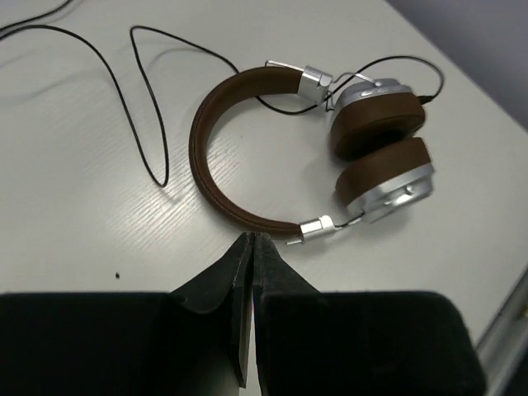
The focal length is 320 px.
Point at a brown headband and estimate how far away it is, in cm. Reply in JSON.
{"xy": [259, 82], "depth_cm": 27.8}
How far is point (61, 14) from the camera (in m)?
0.28
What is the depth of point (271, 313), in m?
0.03
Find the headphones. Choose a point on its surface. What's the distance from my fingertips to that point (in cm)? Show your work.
Where the fingertips would meet: pixel (253, 237), depth ≈ 14.9 cm
Headphones: pixel (378, 115), depth ≈ 23.5 cm
Forward = object depth − fingertip depth = 23.5 − 14.9 = 8.6 cm
Right of the fingertips ≈ 8.8 cm
Down from the fingertips ≈ -8.0 cm
Distance = √(forward² + right² + down²) = √(8.6² + 8.8² + (-8.0)²) = 14.7 cm
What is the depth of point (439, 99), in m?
0.33
